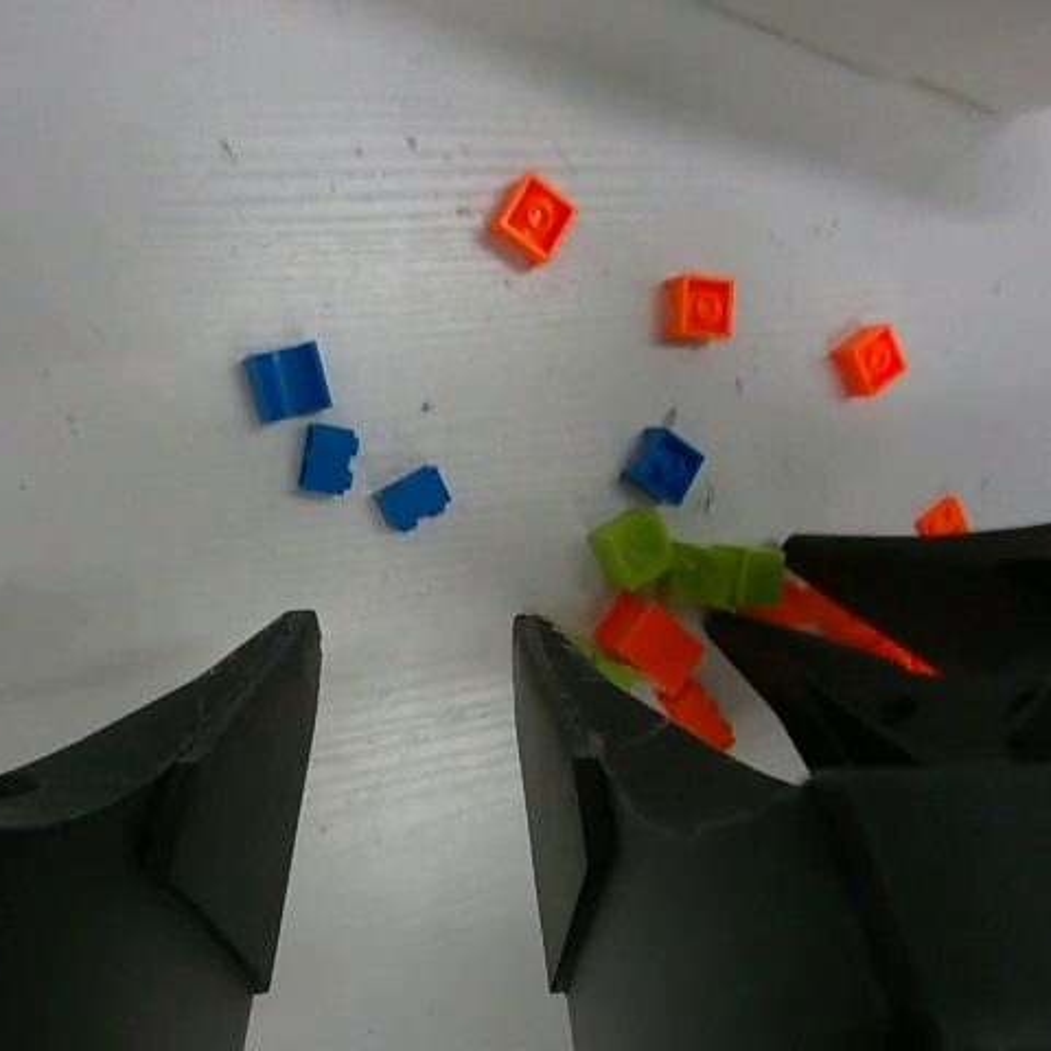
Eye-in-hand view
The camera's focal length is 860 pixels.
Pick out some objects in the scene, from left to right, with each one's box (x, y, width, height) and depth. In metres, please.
1. blue plastic block: [245, 342, 88, 81], 0.195 m
2. blue plastic block: [298, 423, 61, 72], 0.199 m
3. blue plastic block: [374, 466, 77, 66], 0.207 m
4. orange plastic block: [488, 173, 90, 92], 0.210 m
5. green plastic block: [589, 508, 85, 83], 0.226 m
6. orange plastic block: [596, 593, 109, 101], 0.224 m
7. blue plastic block: [620, 427, 85, 79], 0.230 m
8. orange plastic block: [663, 274, 73, 65], 0.226 m
9. orange plastic block: [830, 324, 79, 72], 0.248 m

